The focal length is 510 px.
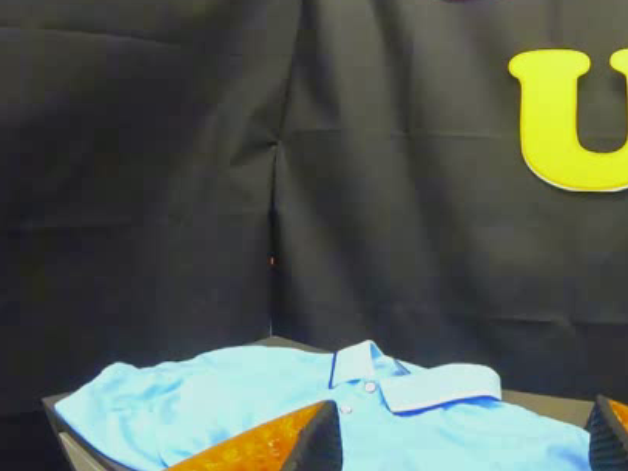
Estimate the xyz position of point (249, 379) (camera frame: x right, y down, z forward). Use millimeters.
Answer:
(-63, 142, 429)

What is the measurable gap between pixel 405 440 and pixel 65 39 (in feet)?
2.82

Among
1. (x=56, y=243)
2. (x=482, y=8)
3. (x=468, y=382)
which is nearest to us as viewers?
(x=468, y=382)

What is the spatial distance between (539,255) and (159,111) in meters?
0.77

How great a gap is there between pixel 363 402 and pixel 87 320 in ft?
2.07

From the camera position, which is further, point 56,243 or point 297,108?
point 297,108

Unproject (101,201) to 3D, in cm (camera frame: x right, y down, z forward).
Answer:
(-38.2, -6.0, 83.4)

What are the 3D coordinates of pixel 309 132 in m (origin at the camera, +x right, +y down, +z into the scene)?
(-0.016, -0.238, 1.014)

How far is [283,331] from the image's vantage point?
105.3 cm

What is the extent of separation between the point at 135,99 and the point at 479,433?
0.82 metres

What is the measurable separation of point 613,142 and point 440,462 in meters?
0.76

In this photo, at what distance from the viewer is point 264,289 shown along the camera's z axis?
1034 millimetres

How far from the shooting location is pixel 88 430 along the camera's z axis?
32.8 cm

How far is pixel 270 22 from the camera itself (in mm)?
1006

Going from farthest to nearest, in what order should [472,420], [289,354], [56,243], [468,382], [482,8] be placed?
1. [482,8]
2. [56,243]
3. [289,354]
4. [468,382]
5. [472,420]

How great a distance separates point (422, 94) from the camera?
3.063ft

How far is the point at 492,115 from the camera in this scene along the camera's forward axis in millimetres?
893

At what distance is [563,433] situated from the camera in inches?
11.48

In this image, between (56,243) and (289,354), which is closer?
(289,354)

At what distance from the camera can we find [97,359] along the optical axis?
2.726 ft

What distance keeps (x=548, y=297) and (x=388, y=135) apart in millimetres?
472

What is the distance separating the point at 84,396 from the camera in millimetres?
359
